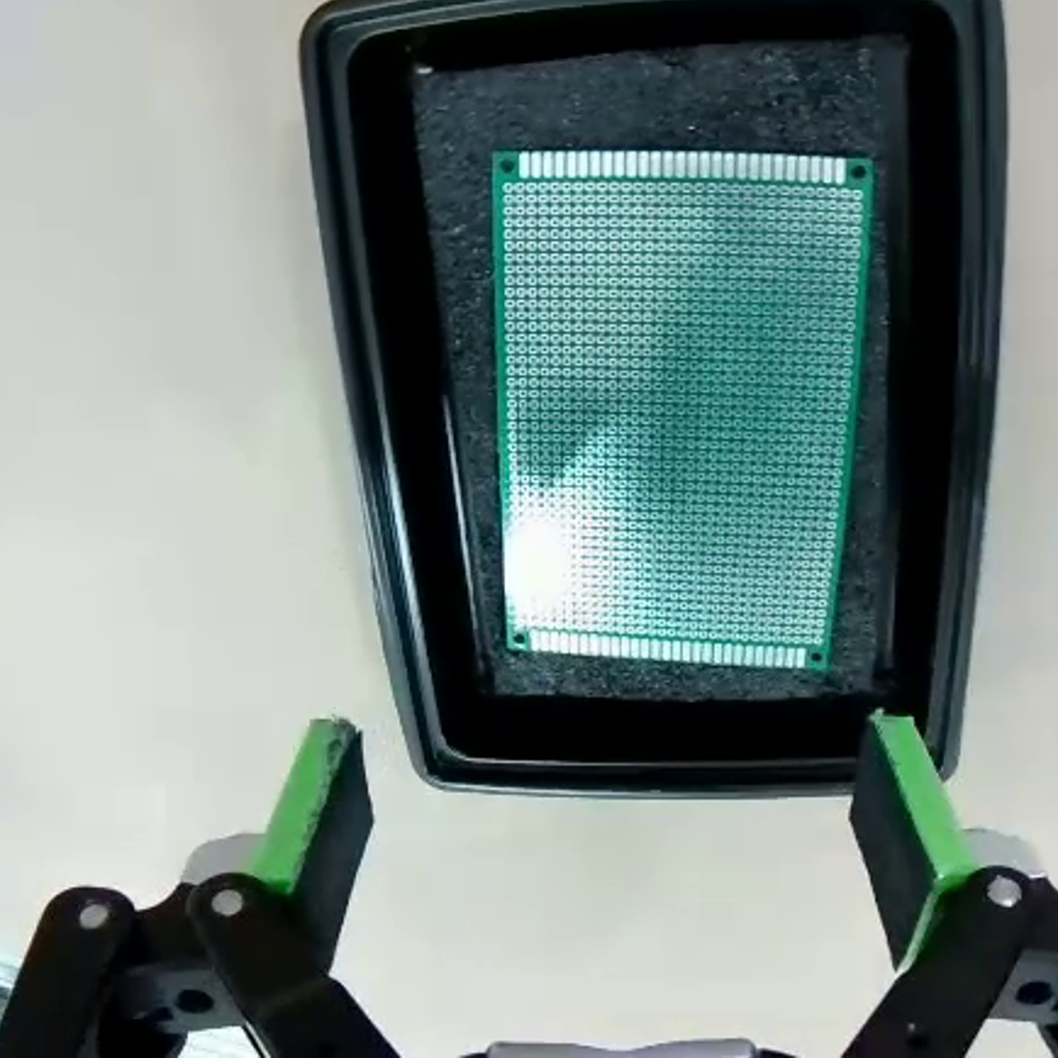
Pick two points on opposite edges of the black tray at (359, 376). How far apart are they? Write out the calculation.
Physical span ~ 13.5 cm
Opposite edges: (344, 372), (998, 372)
Span in the image = 998 - 344 = 654 px
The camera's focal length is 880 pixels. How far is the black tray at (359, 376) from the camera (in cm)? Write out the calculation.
Depth = focal length * physical span / span in the image = 880 * 13.5 / 654 = 18.2 cm
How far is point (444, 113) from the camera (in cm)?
17.2
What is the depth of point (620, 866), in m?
0.26
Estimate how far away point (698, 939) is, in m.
0.27
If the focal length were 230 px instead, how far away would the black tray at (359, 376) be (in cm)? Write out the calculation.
Depth = focal length * physical span / span in the image = 230 * 13.5 / 654 = 4.7 cm
